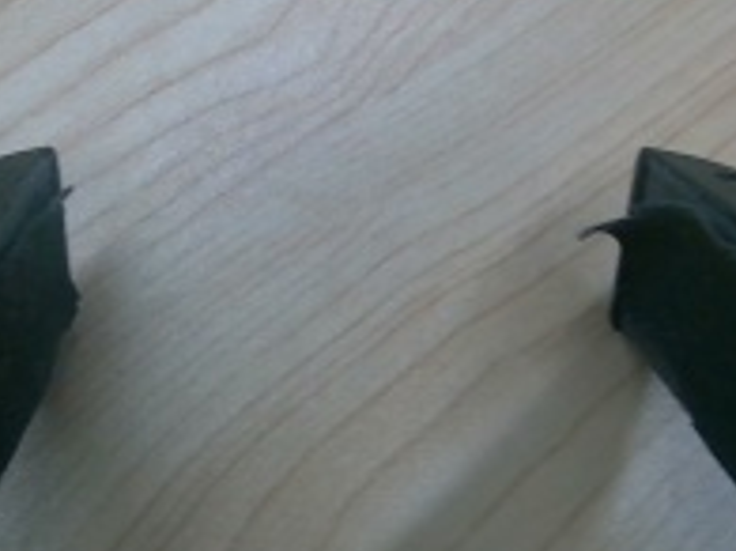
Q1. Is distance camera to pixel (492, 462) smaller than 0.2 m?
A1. Yes

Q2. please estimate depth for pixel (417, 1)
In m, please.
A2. 0.125

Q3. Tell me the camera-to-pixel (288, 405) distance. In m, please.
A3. 0.103

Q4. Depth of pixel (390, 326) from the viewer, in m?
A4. 0.108

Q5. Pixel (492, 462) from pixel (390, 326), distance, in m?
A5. 0.021

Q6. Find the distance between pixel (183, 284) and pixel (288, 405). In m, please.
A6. 0.021

